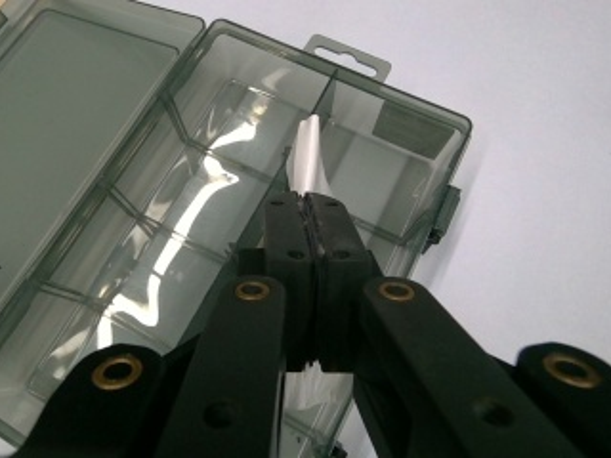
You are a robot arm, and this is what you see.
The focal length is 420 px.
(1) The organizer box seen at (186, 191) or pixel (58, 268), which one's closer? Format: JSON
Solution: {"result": "pixel (58, 268)"}
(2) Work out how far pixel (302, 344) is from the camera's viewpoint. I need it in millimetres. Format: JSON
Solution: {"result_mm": 85}
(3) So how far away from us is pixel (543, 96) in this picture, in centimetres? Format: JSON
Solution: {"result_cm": 23.8}
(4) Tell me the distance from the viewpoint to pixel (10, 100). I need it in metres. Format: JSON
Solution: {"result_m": 0.217}
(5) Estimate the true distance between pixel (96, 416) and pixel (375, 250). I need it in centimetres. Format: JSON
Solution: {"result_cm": 16.7}
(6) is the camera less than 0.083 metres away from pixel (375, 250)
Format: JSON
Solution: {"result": false}
